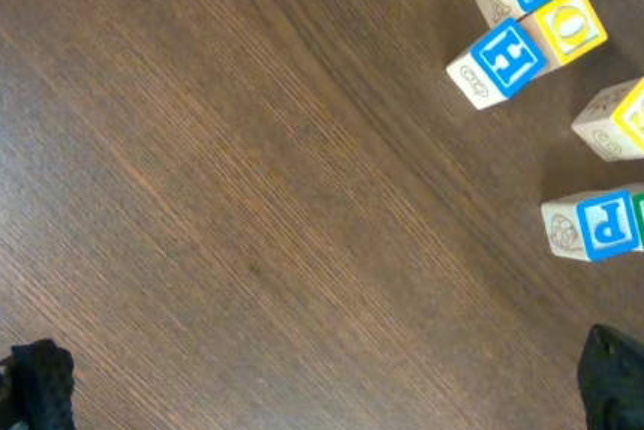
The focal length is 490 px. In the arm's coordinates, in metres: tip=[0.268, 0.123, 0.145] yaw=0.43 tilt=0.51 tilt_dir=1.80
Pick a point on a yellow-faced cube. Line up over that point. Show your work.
Yellow-faced cube: pixel (631, 117)
Where the gripper would land: (272, 271)
Gap right in the image ≈ 0.178 m
Gap up in the image ≈ 0.080 m
Image right, in the arm's axes = (cos(yaw), sin(yaw)) = (cos(0.43), sin(0.43)) = (0.909, 0.417)
Image up, in the arm's axes = (-sin(yaw), cos(yaw)) = (-0.417, 0.909)
Move = gap right × image right + gap up × image up = 0.178 × (0.909, 0.417) + 0.080 × (-0.417, 0.909) = (0.128, 0.147) m
Goal = tip + move = (0.268, 0.123) + (0.128, 0.147) = (0.396, 0.270) m
Distance to move = √(0.128² + 0.147²) = 0.195 m
Lined up before the move (within 0.02 m)? 0.195 ≥ 0.02, so no
